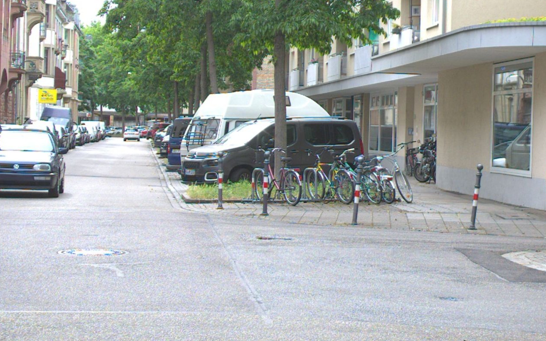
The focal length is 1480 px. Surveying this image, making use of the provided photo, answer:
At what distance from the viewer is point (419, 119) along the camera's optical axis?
49.4 metres

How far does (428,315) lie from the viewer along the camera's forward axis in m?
12.0

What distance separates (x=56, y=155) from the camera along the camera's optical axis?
31.0m

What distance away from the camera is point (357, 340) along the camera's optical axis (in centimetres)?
1029

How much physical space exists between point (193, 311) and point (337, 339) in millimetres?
1573

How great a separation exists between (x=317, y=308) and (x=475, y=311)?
1.34 meters

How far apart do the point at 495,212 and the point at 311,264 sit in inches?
462

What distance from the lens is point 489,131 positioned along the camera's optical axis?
33.1 m

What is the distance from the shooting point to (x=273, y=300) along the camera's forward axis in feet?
40.1

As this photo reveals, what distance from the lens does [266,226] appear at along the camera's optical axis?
71.4 ft

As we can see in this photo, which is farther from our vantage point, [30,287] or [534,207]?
[534,207]

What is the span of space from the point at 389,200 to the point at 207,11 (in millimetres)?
26808

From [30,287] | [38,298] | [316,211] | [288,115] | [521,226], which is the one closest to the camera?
[38,298]

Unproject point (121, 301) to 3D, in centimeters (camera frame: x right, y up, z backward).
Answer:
(-124, -107, -1210)

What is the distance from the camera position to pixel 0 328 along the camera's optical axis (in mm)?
10603

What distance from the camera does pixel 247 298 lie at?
12.4m

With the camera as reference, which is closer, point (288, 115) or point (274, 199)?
point (274, 199)

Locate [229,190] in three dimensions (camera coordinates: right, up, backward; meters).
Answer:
(-0.88, -0.39, -29.78)

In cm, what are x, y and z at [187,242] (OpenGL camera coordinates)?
(-102, -85, -1764)

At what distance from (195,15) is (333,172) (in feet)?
85.6

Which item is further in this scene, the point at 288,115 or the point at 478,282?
the point at 288,115

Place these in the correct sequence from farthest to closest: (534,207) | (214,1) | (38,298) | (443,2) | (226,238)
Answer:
(214,1) > (443,2) > (534,207) > (226,238) > (38,298)

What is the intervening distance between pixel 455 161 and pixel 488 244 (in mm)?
17552
